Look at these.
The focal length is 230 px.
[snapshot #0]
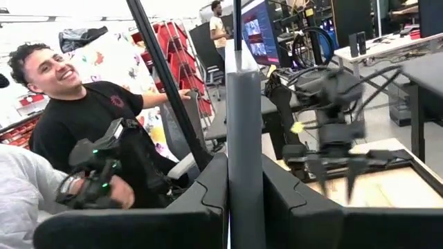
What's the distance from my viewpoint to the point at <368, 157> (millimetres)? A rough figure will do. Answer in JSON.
{"answer_mm": 414}
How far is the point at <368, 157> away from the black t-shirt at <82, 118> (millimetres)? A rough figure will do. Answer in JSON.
{"answer_mm": 877}
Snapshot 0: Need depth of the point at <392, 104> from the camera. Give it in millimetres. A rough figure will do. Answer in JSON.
{"answer_mm": 2544}
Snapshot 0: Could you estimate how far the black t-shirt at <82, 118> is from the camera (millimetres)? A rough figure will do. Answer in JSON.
{"answer_mm": 811}
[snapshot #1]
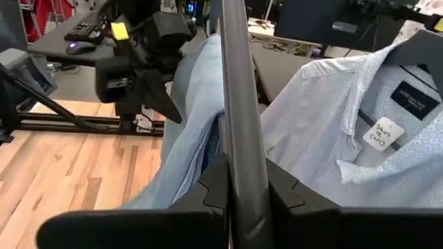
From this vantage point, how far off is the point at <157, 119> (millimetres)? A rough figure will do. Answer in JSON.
{"answer_mm": 906}
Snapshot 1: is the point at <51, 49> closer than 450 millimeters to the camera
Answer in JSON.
{"answer": false}
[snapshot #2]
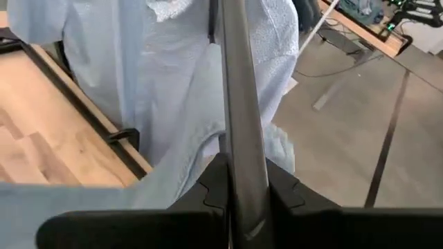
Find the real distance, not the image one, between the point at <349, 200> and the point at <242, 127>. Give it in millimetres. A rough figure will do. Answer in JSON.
{"answer_mm": 2038}
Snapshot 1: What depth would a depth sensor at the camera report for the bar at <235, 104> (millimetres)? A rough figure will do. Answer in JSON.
{"answer_mm": 86}
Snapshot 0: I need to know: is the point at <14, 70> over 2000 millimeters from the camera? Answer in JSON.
{"answer": false}
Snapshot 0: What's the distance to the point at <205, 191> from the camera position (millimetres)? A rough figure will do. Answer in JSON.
{"answer_mm": 66}
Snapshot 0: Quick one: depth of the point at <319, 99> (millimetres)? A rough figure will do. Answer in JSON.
{"answer_mm": 445}
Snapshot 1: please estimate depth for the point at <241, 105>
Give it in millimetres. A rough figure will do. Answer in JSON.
{"answer_mm": 85}
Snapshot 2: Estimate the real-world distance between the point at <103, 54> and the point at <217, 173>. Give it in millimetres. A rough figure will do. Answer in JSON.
{"answer_mm": 516}
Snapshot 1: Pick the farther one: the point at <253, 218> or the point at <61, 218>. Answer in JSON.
{"answer": "point at <253, 218>"}
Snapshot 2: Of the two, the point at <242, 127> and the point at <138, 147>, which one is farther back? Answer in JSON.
{"answer": "point at <138, 147>"}
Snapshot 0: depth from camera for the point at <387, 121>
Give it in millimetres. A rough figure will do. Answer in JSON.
{"answer_mm": 2461}
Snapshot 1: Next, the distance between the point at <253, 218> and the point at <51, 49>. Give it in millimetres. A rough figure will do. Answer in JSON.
{"answer_mm": 1225}
